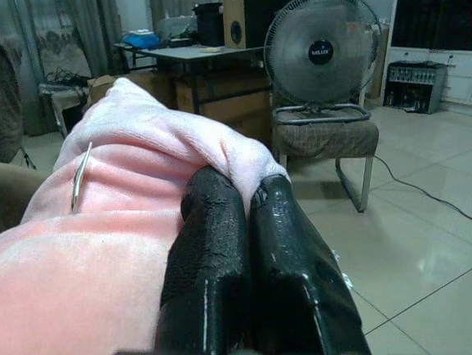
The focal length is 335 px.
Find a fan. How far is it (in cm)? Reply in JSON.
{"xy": [322, 49], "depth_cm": 129.9}
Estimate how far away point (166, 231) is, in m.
0.09
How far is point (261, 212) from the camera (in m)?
0.07
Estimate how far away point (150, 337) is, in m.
0.07
